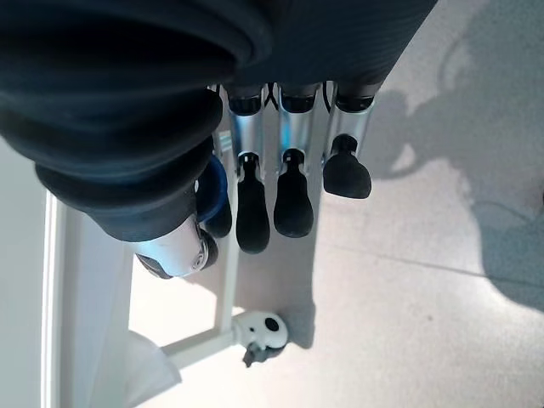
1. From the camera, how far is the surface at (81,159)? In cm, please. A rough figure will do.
6 cm
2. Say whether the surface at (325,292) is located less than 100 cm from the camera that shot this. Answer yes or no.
Yes
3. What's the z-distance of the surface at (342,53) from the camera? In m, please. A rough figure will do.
0.08 m
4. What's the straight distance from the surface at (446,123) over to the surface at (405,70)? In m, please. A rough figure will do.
0.14 m
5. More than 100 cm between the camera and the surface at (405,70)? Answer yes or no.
No
